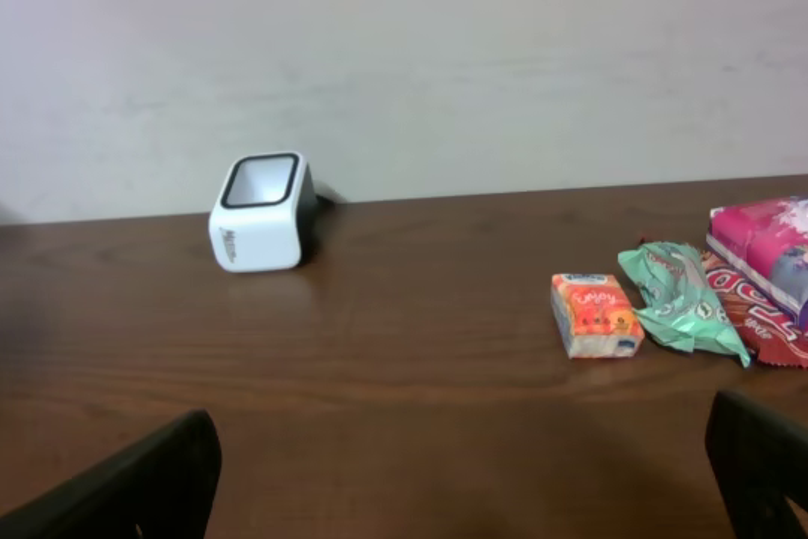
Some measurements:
Q1. If the image is cropped to the columns between its left edge and the orange packet @ x=602, y=334's center, is the red wrapper @ x=769, y=331's center inside the crop?
A1. no

Q2. Right or left: which direction should I push the red wrapper @ x=769, y=331 to close its gap with the photo's centre line?
A2. left

